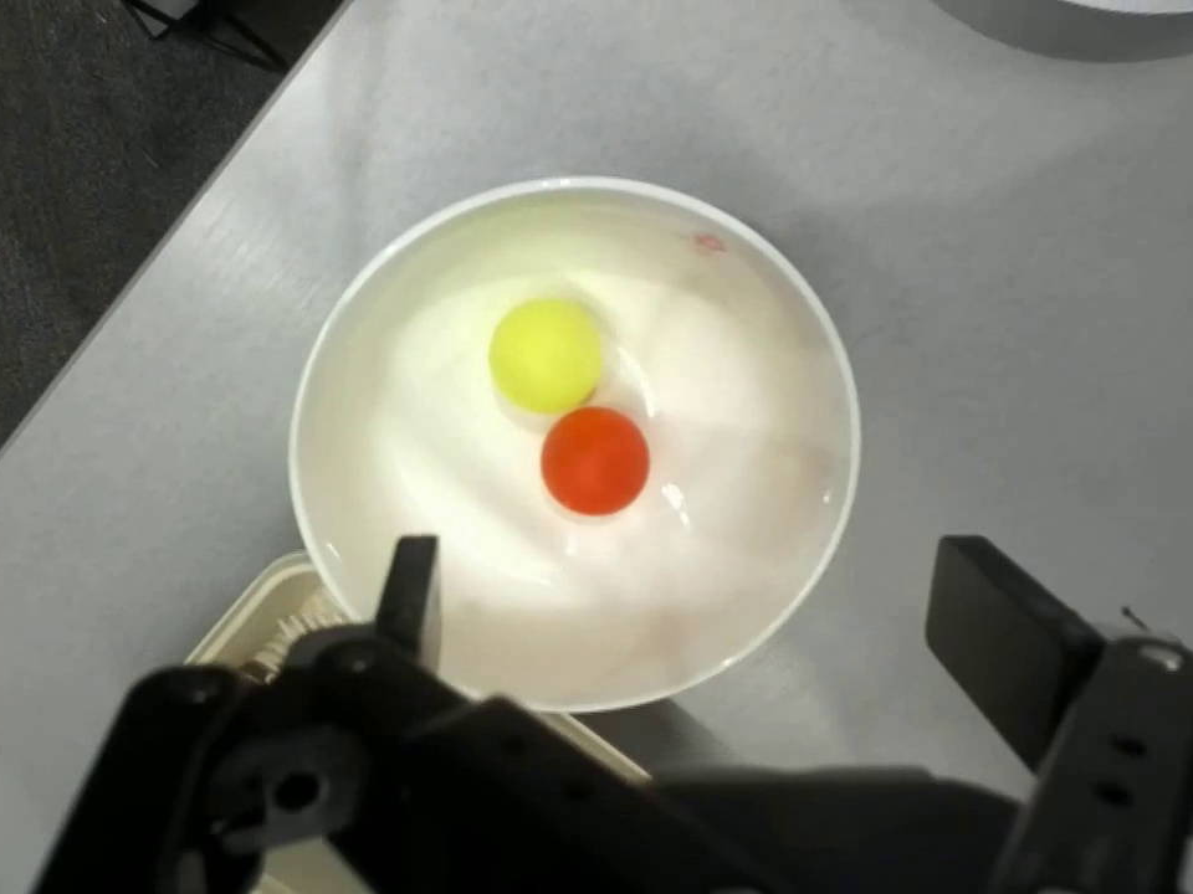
Give your best guess for how wide the red ball at <595, 462> is. Roughly is fine.
Answer:
I'd estimate 0.04 metres.
Where along the depth axis is the yellow ball at <546, 355>, counting from the camera? Roughly is fine.
Answer:
0.30 metres from the camera.
If I'm looking through this camera, how far away is the white bowl at <738, 410>? Roughly is fine.
Answer:
The camera is 0.32 metres from the white bowl at <738, 410>.
